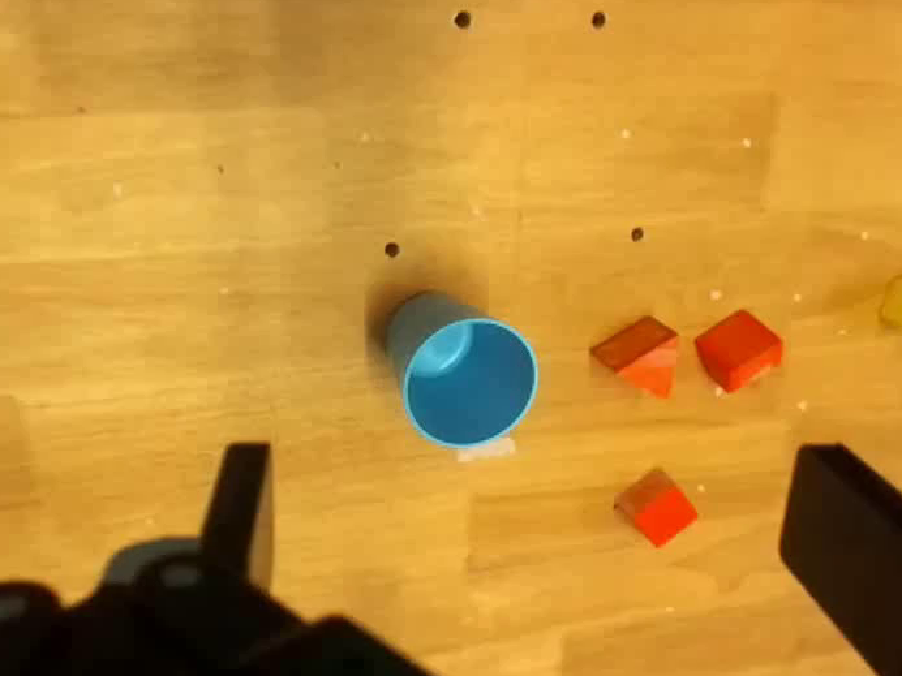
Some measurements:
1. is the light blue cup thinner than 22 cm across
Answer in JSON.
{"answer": true}
